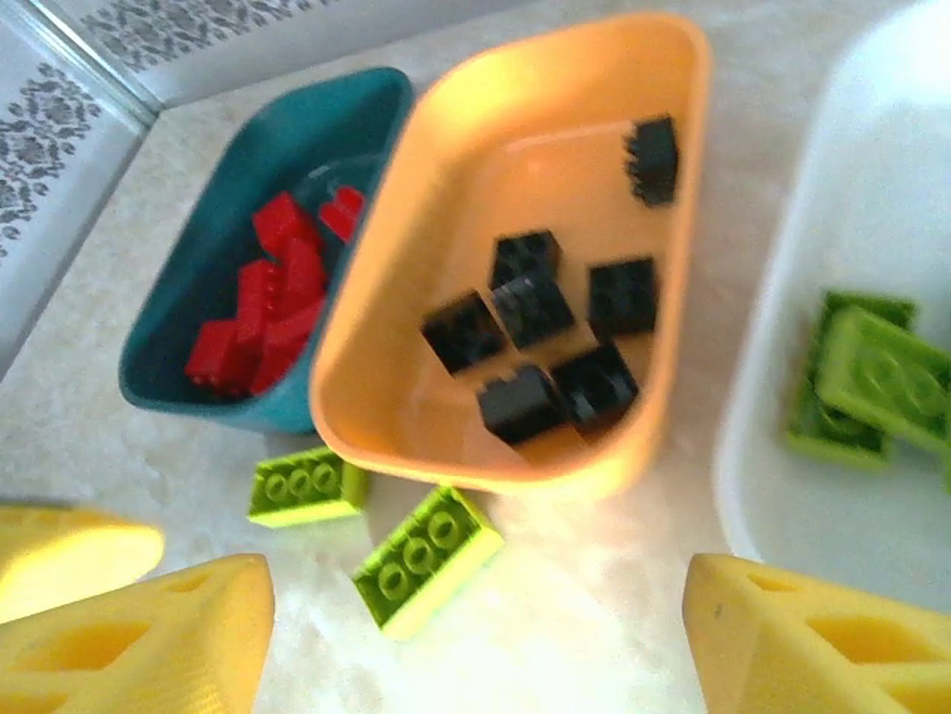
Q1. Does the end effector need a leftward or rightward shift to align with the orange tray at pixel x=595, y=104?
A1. That's right.

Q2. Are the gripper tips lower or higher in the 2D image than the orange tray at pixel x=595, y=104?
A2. The gripper tips are lower in the 2D image.

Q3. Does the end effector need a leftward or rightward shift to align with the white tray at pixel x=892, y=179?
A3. That's right.

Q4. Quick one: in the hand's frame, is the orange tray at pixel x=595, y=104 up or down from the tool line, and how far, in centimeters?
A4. Go 6.1 cm up.

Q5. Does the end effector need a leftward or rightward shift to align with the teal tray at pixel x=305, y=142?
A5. That's left.

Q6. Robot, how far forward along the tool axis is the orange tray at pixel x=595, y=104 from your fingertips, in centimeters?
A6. 29.6 cm more.

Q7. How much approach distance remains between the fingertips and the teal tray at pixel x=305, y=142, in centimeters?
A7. That'd be 39.8 cm.

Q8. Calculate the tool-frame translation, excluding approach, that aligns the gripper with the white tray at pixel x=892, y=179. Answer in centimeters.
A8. Go 18.4 cm right and 3.4 cm up.

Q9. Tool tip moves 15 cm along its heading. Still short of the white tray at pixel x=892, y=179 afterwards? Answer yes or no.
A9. Yes

